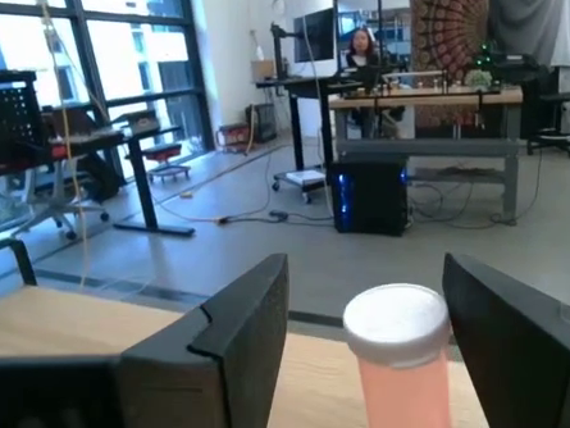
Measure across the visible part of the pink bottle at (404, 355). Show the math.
Actual size ~ 2.2 cm
Edge pixels: (358, 356), (446, 355)
Size in pixels = sqrt((446 - 358)**2 + (356 - 355)**2) = 88 px
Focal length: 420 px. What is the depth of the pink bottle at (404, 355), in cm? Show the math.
Depth = focal length * actual size / size in pixels = 420 * 2.2 / 88 = 10.5 cm
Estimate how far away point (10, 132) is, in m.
1.812
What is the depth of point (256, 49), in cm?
541.8
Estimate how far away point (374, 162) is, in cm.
255.0
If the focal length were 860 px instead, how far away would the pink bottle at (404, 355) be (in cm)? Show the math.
Depth = focal length * actual size / size in pixels = 860 * 2.2 / 88 = 21.5 cm
